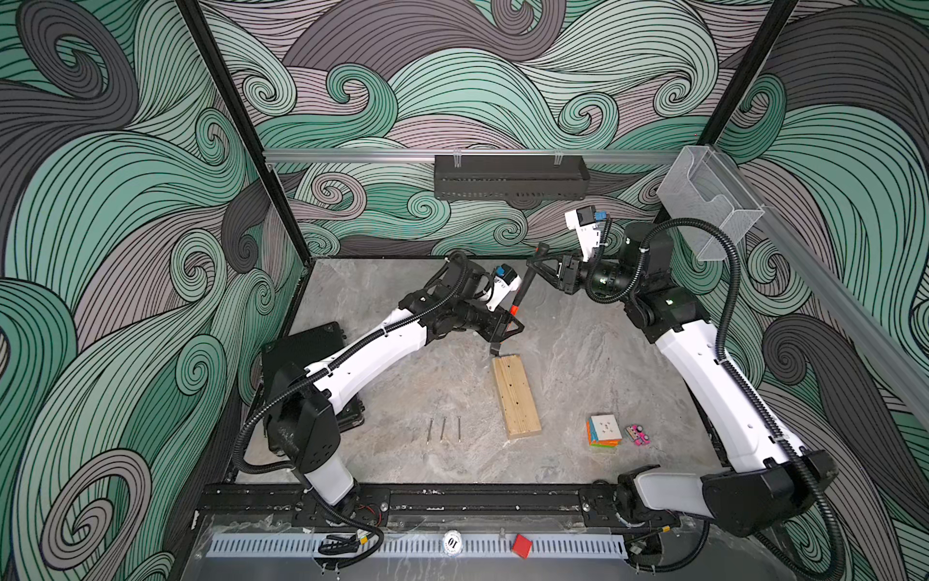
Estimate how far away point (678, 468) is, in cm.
80.2
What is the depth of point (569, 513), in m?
0.74
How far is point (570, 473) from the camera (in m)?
0.80
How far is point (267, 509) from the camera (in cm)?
76.0
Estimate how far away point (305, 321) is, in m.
1.06
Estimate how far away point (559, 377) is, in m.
0.95
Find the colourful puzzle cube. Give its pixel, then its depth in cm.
(603, 433), 80.1 cm
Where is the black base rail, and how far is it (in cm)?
(582, 503), 74.8 cm
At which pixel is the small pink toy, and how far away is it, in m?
(636, 432), 0.829 m
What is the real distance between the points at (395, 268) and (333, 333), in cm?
33.8
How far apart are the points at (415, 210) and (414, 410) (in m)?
0.61
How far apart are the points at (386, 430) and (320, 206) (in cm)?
71.2
